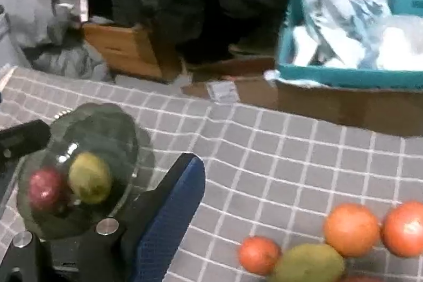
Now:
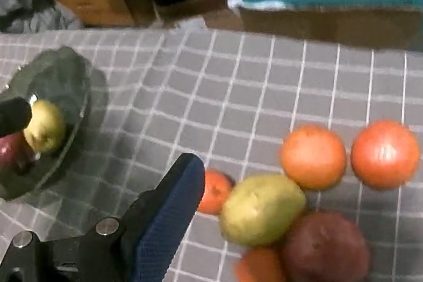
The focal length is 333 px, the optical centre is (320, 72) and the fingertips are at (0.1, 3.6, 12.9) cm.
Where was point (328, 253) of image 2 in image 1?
out of view
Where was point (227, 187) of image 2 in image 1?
[276, 253]
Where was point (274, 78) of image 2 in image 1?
[315, 158]
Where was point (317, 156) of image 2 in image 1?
[356, 231]
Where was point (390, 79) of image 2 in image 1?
[416, 163]
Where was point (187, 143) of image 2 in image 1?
[235, 210]
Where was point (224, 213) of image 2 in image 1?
[272, 275]
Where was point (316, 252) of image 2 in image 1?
out of view
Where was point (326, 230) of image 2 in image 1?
out of view
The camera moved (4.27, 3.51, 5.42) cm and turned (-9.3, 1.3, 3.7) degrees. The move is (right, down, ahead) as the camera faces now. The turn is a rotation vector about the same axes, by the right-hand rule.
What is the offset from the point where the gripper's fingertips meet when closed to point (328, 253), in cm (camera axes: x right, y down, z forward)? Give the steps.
Match in image 1: out of view, so can't triangulate
Estimated depth ≈ 22.8 cm
Right of the camera ≈ 0.6 cm
Down from the camera ≈ 13.9 cm
From the fingertips = (right, down, depth) - fingertips = (0.6, 13.9, 22.8) - (0.1, 3.6, 12.9) = (0.5, 10.3, 9.9) cm
Between the fingers? no
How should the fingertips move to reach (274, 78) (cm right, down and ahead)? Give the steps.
Match in image 1: (315, 158)
Lens distortion: small
With the camera's turn undone = (315, 158) rotated by (9.3, -1.3, -3.7) degrees = (311, 103)
Parallax in x = 311 - 274 = 37 px
Pixels from centre = 311 - 320 = -9 px
Depth = (focal length · move right - pixels from centre · move ahead) / parallax = (333 · 4.27 - (-9) · 5.42) / 37 = (1421.91 - (-48.78)) / 37 = 1470.69 / 37 = 39.7 cm
Right of the camera = (x - centre x) · depth / focal length = (274 - 320) · 39.7 / 333 = -5.5 cm
Down from the camera = (y - centre y) · depth / focal length = (78 - 72) · 39.7 / 333 = 0.7 cm
From the fingertips = (right, down, depth) - fingertips = (-5.5, 0.7, 39.7) - (0.1, 3.6, 12.9) = (-5.6, -2.9, 26.8) cm
Between the fingers? no
